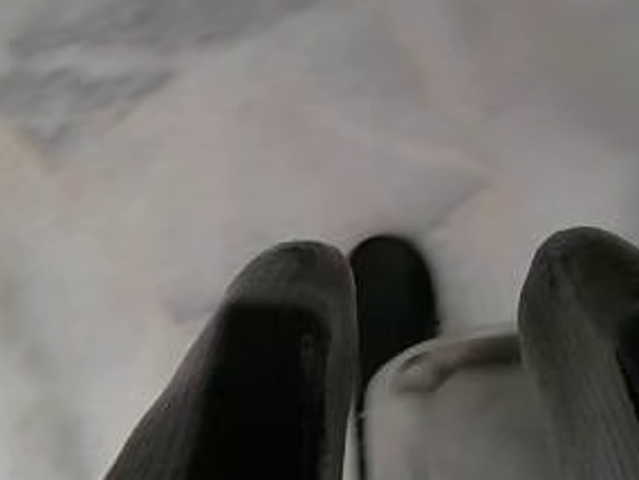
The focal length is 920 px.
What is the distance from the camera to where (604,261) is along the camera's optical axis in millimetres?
91

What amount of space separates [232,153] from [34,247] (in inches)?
6.33

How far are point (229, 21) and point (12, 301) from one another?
0.26m

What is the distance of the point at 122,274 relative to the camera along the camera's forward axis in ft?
2.21

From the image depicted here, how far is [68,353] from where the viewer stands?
677 millimetres

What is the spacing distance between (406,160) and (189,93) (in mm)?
166

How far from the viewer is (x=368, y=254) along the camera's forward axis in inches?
25.59

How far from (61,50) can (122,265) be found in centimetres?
16.5

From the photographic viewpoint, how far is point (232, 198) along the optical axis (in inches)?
26.24

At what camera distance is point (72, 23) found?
0.68 meters

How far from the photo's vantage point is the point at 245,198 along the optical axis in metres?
0.67

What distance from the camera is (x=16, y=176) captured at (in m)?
0.68

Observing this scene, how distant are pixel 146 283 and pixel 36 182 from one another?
0.11 m

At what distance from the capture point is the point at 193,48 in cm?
66.9

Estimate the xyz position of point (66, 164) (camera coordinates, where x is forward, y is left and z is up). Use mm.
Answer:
(677, 185, 55)

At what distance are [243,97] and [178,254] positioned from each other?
4.87 inches

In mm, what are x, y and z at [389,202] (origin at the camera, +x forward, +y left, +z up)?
(657, -50, 27)

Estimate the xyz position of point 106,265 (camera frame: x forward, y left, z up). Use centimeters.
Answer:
(67.5, 15.5, -1.9)
